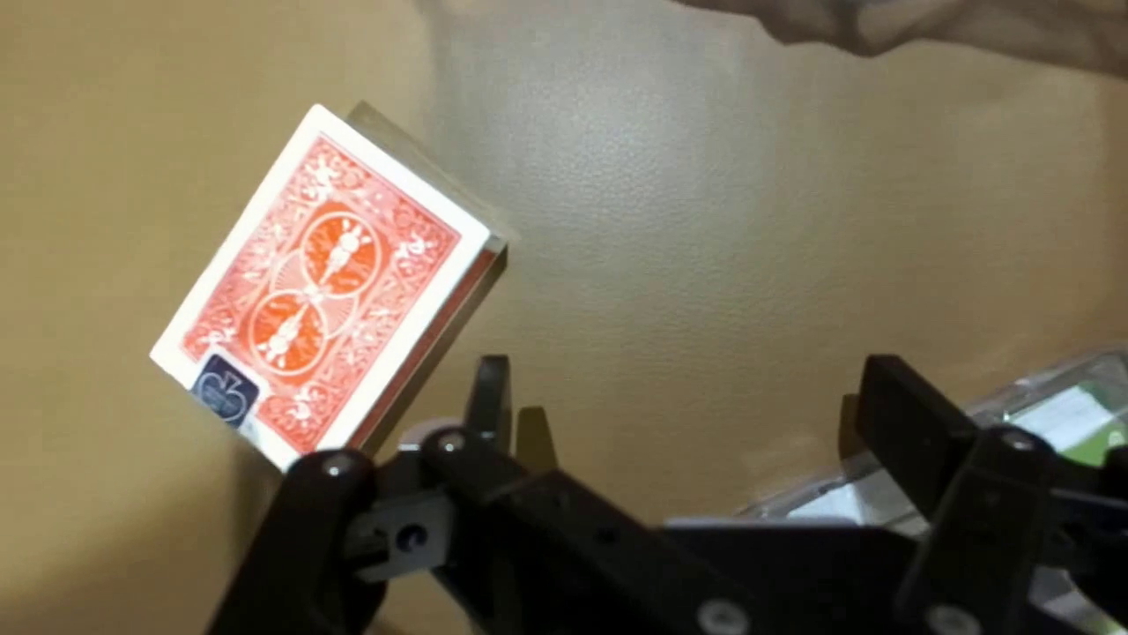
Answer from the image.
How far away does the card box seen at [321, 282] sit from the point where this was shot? 18.9 cm
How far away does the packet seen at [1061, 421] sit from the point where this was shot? 17.3 cm
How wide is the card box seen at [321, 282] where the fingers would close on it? 7.4 cm
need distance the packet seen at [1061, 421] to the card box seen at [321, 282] 20.8 cm
